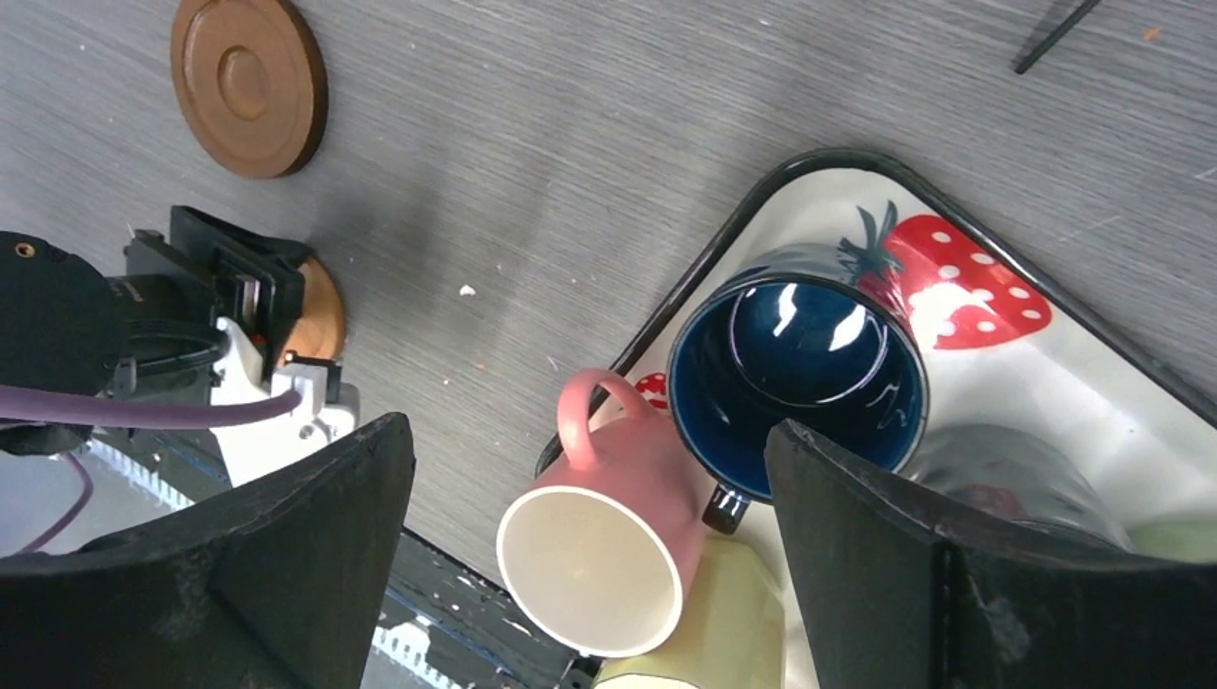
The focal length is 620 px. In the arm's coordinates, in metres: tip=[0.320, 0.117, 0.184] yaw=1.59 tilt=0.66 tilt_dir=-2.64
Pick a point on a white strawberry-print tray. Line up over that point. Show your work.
White strawberry-print tray: at (804, 165)
Going straight down, the gripper lands at: (673, 335)
Gap right in the image ≈ 0.037 m
Gap up in the image ≈ 0.059 m
Image right, in the arm's axes = (cos(yaw), sin(yaw)) = (cos(1.59), sin(1.59)) = (-0.019, 1.000)
Image up, in the arm's axes = (-sin(yaw), cos(yaw)) = (-1.000, -0.019)
Move = gap right × image right + gap up × image up = 0.037 × (-0.019, 1.000) + 0.059 × (-1.000, -0.019) = (-0.060, 0.036) m
New position = tip + move = (0.320, 0.117) + (-0.060, 0.036) = (0.260, 0.153) m
Distance to move = √((-0.060)² + 0.036²) = 0.070 m
Already lined up (within 0.02 m)? 0.070 ≥ 0.02, so no
